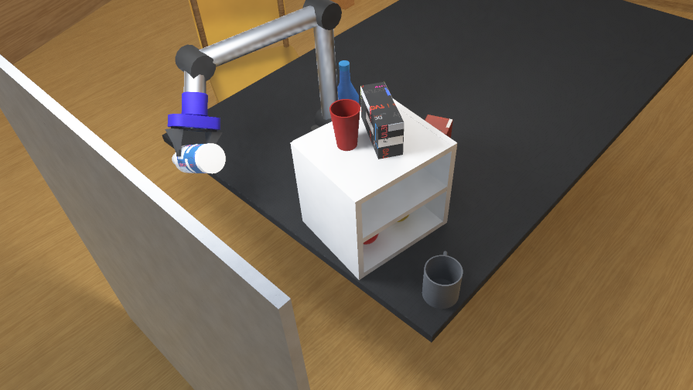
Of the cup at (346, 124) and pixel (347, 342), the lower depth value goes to the cup at (346, 124).
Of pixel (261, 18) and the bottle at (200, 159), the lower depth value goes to the bottle at (200, 159).
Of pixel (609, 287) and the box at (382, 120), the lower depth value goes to the box at (382, 120).
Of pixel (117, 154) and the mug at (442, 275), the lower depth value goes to pixel (117, 154).
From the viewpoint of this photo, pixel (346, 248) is 1.32 meters away.
